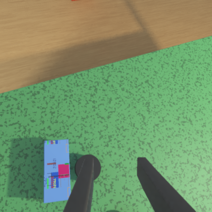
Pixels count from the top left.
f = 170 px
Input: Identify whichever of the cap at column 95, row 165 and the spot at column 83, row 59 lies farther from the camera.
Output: spot at column 83, row 59
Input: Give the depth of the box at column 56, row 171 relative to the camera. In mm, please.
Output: 295
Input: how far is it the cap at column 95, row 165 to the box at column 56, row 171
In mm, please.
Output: 81
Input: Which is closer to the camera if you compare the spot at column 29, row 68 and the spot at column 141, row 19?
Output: spot at column 29, row 68
